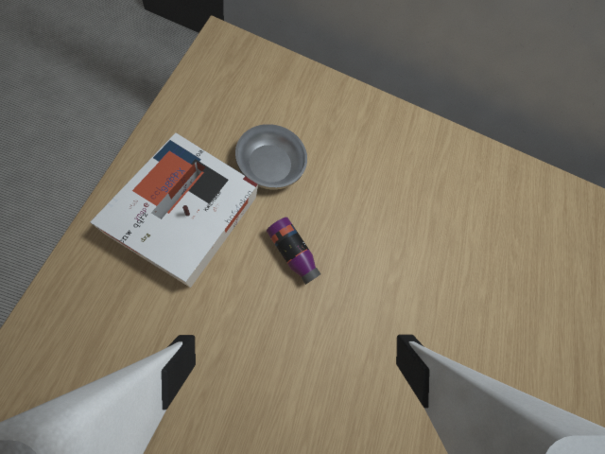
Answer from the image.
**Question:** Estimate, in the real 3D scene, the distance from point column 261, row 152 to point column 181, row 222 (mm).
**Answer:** approx. 202 mm

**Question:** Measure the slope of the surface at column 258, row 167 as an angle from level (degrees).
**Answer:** approx. 0°

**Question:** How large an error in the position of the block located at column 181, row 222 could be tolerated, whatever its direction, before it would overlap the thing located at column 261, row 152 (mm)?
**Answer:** approx. 8 mm

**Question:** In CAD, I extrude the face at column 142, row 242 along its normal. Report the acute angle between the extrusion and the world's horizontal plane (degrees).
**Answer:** approx. 90°

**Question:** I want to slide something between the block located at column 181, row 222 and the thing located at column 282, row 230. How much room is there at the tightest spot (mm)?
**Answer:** approx. 49 mm

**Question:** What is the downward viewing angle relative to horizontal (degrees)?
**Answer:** approx. 68°

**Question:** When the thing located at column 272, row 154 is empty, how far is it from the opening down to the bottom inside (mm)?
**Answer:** approx. 28 mm

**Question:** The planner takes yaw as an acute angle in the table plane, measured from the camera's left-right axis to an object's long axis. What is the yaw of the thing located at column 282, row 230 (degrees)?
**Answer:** approx. 56°

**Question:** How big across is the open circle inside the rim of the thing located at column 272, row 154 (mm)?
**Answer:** approx. 116 mm

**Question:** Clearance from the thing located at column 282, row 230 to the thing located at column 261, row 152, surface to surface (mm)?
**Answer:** approx. 52 mm

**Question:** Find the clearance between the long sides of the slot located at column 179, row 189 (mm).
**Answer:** approx. 18 mm

